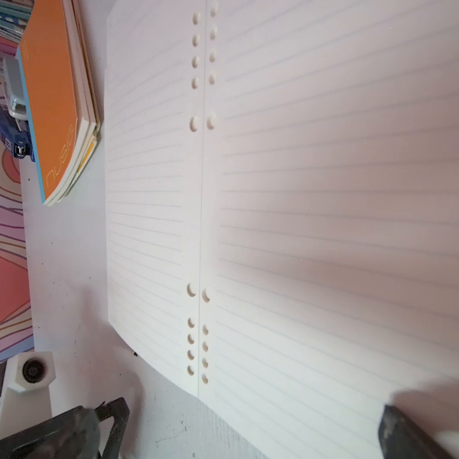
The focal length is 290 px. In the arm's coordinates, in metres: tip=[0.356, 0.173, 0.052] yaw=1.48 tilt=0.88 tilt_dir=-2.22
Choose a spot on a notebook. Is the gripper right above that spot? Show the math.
Notebook: at (390, 181)
Spot straight below the gripper: (311, 385)
Gap right in the image ≈ 0.030 m
Gap up in the image ≈ 0.074 m
Image right, in the arm's axes = (cos(yaw), sin(yaw)) = (cos(1.48), sin(1.48)) = (0.091, 0.996)
Image up, in the arm's axes = (-sin(yaw), cos(yaw)) = (-0.996, 0.091)
Move = gap right × image right + gap up × image up = 0.030 × (0.091, 0.996) + 0.074 × (-0.996, 0.091) = (-0.071, 0.037) m
Goal = tip + move = (0.356, 0.173) + (-0.071, 0.037) = (0.285, 0.210) m
Length of the move = √((-0.071)² + 0.037²) = 0.080 m
Lined up (within 0.02 m)? 0.080 ≥ 0.02, so no
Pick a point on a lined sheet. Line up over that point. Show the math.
Lined sheet: at (152, 102)
Spot straight below the gripper: (311, 385)
Gap right in the image ≈ -0.120 m
Gap up in the image ≈ 0.144 m
Image right, in the arm's axes = (cos(yaw), sin(yaw)) = (cos(1.48), sin(1.48)) = (0.091, 0.996)
Image up, in the arm's axes = (-sin(yaw), cos(yaw)) = (-0.996, 0.091)
Move = gap right × image right + gap up × image up = -0.120 × (0.091, 0.996) + 0.144 × (-0.996, 0.091) = (-0.154, -0.106) m
Goal = tip + move = (0.356, 0.173) + (-0.154, -0.106) = (0.202, 0.067) m
Length of the move = √((-0.154)² + (-0.106)²) = 0.187 m
Lined up to begin with (within 0.02 m)? 0.187 ≥ 0.02, so no
